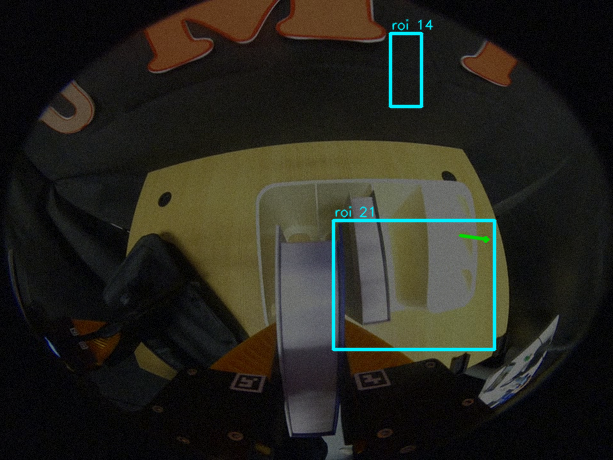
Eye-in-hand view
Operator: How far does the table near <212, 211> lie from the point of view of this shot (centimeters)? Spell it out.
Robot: Forty-seven centimetres
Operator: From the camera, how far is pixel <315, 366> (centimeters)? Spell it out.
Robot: Nine centimetres
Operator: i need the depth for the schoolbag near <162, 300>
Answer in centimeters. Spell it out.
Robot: Thirty centimetres
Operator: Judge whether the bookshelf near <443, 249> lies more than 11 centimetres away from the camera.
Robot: Yes
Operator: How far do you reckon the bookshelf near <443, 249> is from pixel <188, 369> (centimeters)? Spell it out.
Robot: Thirty-three centimetres
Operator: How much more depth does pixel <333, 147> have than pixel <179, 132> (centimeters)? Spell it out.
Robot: Fourteen centimetres
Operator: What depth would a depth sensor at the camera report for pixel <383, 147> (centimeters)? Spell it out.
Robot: Fifty centimetres
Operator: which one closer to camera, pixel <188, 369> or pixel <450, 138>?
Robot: Pixel <188, 369>
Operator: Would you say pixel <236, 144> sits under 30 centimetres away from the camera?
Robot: No
